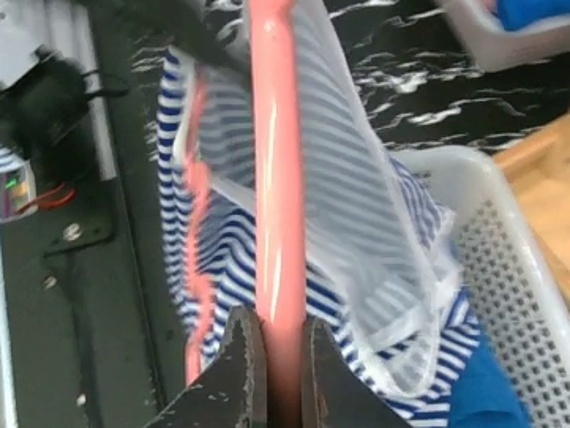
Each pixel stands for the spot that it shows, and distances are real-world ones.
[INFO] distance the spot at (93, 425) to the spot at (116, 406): 2cm
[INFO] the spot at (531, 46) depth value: 65cm
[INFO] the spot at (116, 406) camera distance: 52cm
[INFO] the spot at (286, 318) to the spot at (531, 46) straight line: 61cm
